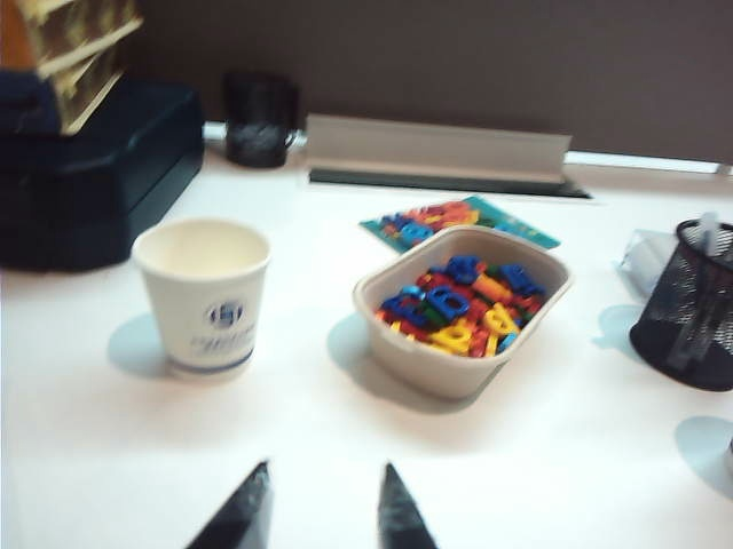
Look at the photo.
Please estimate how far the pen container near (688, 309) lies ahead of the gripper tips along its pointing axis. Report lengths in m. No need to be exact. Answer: It's 0.25m.
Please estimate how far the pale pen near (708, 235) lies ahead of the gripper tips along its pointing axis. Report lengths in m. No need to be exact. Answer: It's 0.26m.
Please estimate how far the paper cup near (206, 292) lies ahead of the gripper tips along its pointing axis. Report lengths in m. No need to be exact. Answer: It's 0.17m.
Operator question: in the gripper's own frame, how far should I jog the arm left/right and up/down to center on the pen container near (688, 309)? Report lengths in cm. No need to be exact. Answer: Go 23cm right and 12cm down.
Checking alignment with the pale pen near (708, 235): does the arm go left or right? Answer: That's right.
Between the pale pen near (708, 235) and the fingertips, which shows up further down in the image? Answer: In the image, the fingertips appear further down.
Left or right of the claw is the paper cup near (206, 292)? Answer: I'd say left.
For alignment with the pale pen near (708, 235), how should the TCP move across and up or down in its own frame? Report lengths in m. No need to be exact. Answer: The alignment correction needed for the pale pen near (708, 235) in the tool frame is 0.23m right and 0.07m down.
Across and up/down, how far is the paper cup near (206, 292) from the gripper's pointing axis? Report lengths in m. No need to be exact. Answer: It's 0.08m left and 0.06m down in the gripper's frame.
